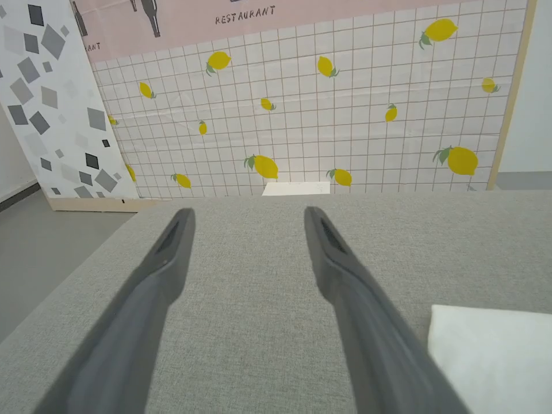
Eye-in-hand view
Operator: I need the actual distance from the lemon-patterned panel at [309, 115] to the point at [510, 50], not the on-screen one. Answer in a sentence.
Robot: Measured in 3D, the distance from the lemon-patterned panel at [309, 115] to the point at [510, 50] is 527 mm.
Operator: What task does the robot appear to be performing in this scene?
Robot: The gripper appears to be positioned over a grey surface with a white item at its right edge, but the exact task is not clear.
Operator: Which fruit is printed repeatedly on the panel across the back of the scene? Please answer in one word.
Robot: Lemon
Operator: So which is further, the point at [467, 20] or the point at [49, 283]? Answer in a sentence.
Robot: In this photo, of the point at [467, 20] and the point at [49, 283], the more distant one is the point at [49, 283].
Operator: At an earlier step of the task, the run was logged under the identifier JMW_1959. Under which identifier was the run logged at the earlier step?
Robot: The run was logged under the identifier JMW_1959.
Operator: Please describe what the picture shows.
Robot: An open two-fingered gripper extends over a grey surface with a white item at the lower right, in front of decorated panels with printed patterns.
